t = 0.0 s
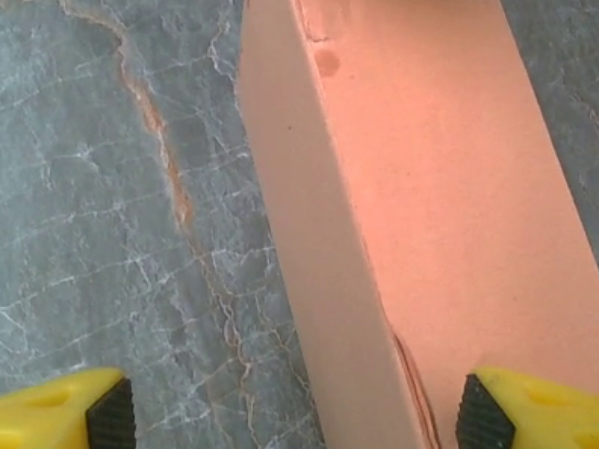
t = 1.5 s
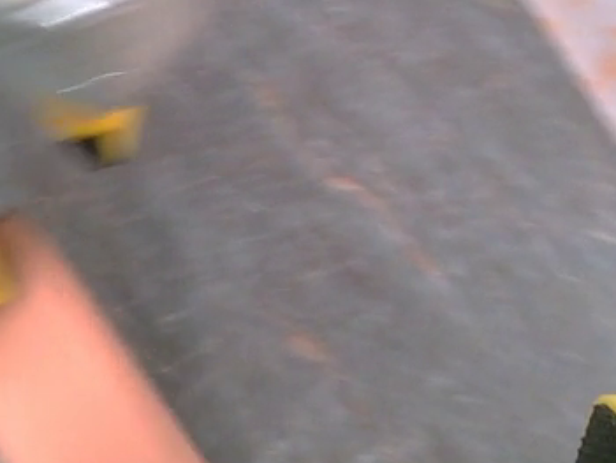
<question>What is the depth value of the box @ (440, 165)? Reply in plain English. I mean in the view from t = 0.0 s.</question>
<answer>About 10.7cm from the camera.</answer>
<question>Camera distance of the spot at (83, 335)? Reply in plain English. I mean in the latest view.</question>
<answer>Somewhere near 21.3cm.</answer>
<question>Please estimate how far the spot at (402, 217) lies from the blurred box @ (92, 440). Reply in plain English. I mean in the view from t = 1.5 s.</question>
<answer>Roughly 27.0cm.</answer>
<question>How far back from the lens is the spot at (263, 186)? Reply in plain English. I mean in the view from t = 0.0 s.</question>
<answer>It's about 19.3cm away.</answer>
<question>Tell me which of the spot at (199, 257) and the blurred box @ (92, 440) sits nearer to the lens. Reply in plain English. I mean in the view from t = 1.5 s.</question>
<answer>The blurred box @ (92, 440).</answer>
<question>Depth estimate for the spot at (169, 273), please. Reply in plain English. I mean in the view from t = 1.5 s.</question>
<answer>Approximately 34.9cm.</answer>
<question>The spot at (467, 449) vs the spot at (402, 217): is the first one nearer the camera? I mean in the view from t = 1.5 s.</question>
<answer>Yes</answer>
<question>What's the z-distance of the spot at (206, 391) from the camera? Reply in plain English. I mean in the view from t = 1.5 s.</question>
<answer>Roughly 32.8cm.</answer>
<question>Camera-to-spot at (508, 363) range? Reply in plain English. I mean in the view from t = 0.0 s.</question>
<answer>Roughly 10.5cm.</answer>
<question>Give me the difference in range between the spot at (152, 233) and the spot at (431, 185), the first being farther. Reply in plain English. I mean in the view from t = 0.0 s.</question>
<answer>The spot at (152, 233) is 8.8cm farther back.</answer>
